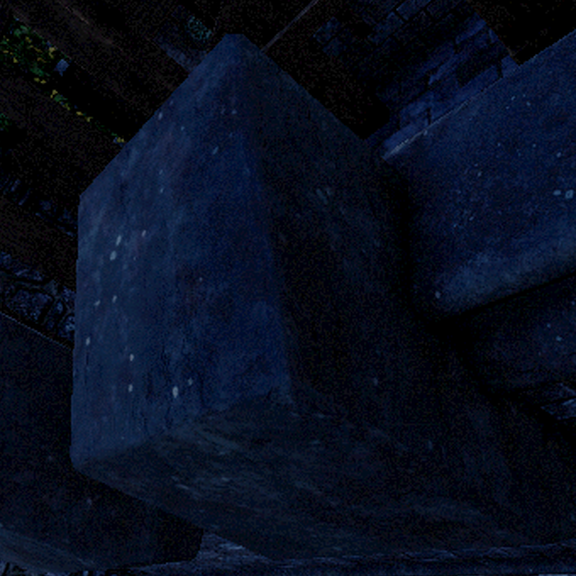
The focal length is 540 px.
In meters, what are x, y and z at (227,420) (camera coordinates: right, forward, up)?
(-0.18, 1.62, -0.37)

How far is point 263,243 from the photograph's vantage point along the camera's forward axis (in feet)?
5.22

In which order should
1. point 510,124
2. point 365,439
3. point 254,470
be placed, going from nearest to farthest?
point 365,439 → point 254,470 → point 510,124

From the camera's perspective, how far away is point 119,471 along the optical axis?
7.18ft

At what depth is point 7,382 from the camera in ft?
12.4

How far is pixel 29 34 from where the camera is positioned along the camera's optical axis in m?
8.49

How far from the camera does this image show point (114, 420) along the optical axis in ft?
6.74

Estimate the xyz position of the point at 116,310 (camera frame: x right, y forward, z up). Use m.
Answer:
(-0.71, 2.20, -0.09)

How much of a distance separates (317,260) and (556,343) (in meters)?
0.86

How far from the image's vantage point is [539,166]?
5.99 ft

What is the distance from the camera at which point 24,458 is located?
371 cm

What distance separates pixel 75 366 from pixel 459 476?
1.61 metres

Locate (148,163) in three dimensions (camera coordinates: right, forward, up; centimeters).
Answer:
(-59, 220, 53)

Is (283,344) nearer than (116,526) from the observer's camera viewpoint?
Yes

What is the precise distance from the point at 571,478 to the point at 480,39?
146 inches

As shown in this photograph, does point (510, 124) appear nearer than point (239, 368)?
No

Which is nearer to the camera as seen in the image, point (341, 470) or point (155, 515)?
point (341, 470)

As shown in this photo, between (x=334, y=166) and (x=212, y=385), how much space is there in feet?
2.95

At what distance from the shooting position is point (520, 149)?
6.34 feet

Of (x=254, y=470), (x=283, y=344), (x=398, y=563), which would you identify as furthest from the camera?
(x=398, y=563)

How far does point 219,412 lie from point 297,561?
3932 mm

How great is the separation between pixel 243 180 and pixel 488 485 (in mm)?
1243

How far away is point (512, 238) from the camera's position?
1.76m
